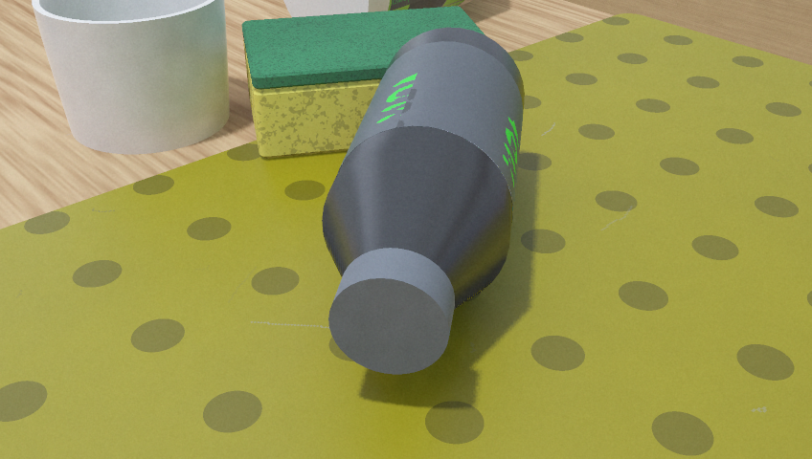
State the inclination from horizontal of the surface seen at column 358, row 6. 90 degrees
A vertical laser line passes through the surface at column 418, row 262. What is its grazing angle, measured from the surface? 66 degrees
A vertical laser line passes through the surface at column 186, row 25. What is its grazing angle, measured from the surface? 2 degrees
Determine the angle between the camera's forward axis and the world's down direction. 57 degrees
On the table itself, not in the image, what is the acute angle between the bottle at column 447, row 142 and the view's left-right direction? 81 degrees
